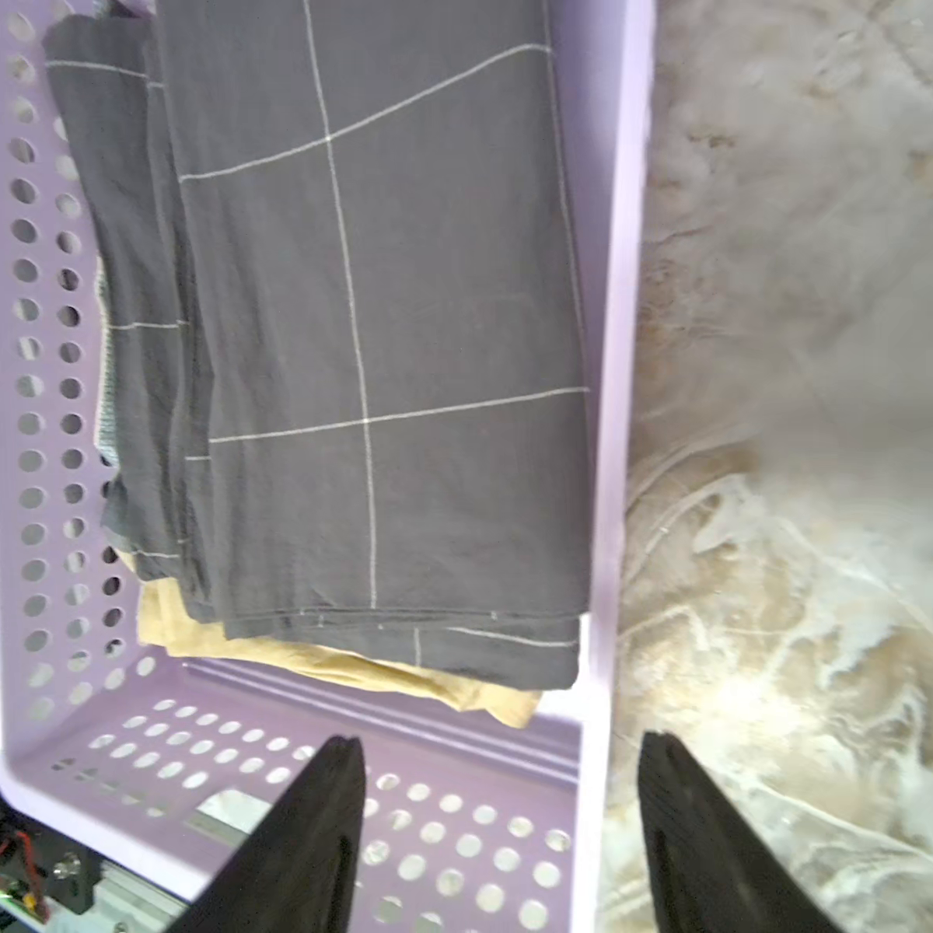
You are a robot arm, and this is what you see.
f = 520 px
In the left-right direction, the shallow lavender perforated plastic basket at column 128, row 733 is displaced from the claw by 17cm to the left.
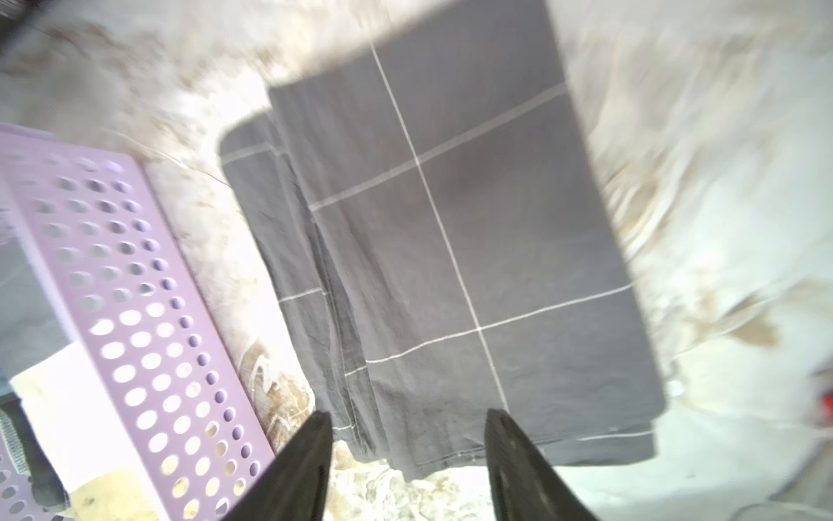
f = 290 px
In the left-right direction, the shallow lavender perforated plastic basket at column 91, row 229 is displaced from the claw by 21cm to the left.
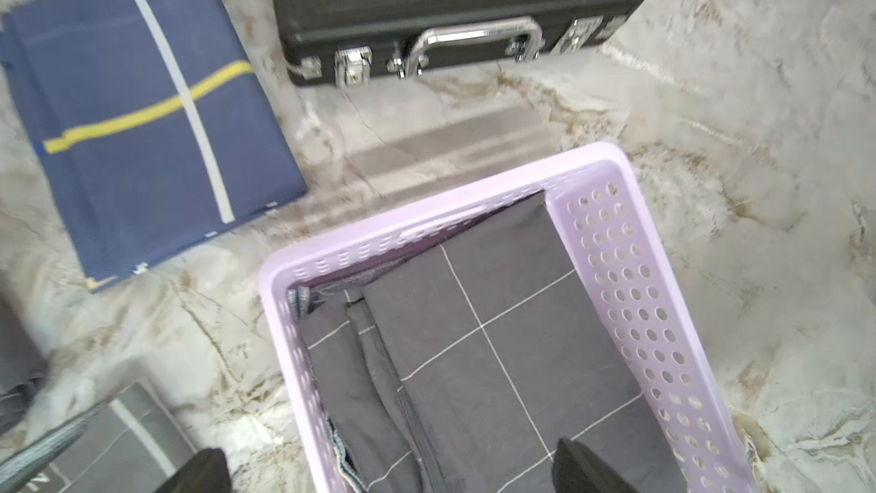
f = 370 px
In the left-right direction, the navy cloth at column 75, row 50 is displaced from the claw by 24cm to the left.
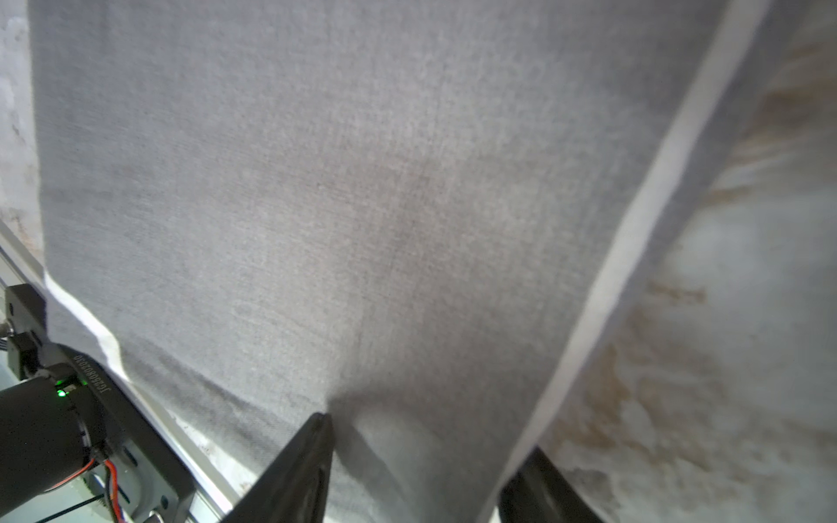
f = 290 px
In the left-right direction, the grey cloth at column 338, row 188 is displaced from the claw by 2cm to the left.
